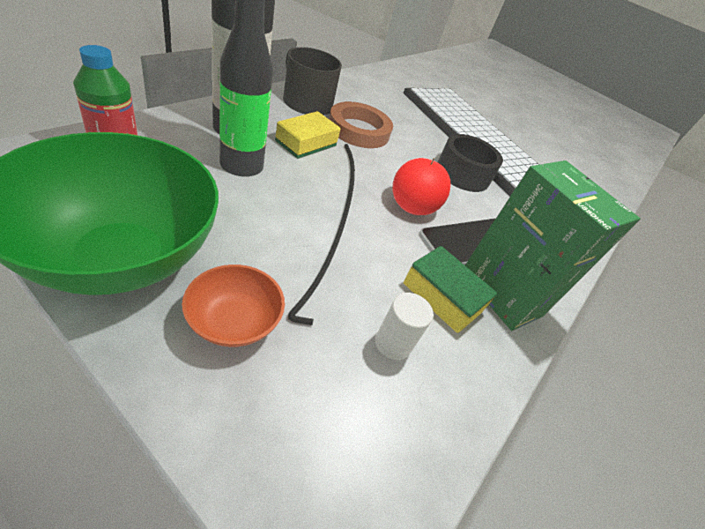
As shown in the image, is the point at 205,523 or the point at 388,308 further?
the point at 388,308

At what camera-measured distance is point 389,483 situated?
329 mm

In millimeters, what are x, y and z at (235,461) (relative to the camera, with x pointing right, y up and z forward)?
(-91, -153, 313)

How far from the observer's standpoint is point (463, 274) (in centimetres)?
46.5

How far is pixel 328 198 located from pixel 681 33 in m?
1.144

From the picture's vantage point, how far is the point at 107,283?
0.319m

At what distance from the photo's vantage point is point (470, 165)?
630 mm

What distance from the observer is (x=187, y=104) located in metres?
0.636

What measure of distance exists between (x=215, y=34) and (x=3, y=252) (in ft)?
1.143

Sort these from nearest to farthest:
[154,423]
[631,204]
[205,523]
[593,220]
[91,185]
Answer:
[205,523], [154,423], [593,220], [91,185], [631,204]

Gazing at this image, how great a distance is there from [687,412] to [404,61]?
1454 millimetres

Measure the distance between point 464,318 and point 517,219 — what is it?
0.120 meters

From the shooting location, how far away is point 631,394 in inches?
52.99

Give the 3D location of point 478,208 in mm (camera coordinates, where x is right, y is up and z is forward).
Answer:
(199, 88, 636)

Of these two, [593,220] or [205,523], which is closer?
[205,523]

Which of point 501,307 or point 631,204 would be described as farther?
point 631,204

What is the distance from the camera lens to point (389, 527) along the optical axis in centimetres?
30.8

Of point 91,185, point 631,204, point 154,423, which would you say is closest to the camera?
point 154,423

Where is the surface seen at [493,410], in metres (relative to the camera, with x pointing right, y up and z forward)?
(0.139, -0.144, 0.398)

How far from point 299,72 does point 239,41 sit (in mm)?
237

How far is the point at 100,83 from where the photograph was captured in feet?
1.471

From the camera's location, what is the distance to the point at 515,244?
1.453 ft

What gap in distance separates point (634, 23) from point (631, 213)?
1069 mm
